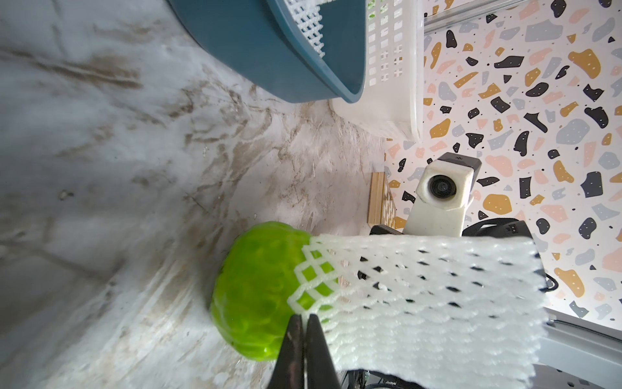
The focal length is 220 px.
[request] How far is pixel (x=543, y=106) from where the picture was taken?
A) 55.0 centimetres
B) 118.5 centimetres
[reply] A) 55.0 centimetres
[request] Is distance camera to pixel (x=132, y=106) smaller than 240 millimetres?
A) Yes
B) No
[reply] A) Yes
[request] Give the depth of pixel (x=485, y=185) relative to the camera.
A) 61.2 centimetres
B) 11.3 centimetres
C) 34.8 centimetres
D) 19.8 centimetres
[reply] A) 61.2 centimetres
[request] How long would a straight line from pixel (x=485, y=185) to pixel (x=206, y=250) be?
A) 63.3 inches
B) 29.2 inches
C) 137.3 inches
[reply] B) 29.2 inches
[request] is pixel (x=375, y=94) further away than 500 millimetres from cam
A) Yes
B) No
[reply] B) No
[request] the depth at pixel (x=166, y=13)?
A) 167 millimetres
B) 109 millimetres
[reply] B) 109 millimetres
